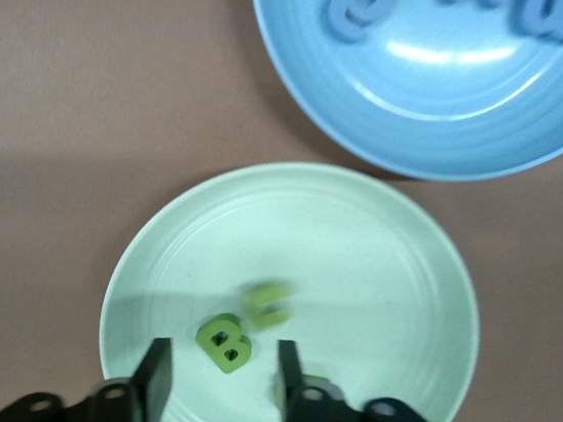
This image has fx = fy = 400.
Is the gripper to the right of the green plate at (x=383, y=322)? True or false? -> false
are my fingertips left of the blue letter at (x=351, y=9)? True or false? -> true
would the gripper's fingertips end up beyond the blue letter after going 7 centimetres forward? True or false? -> true
With respect to the blue letter, does the green plate at (x=383, y=322) appear down or up in the frame? -> down
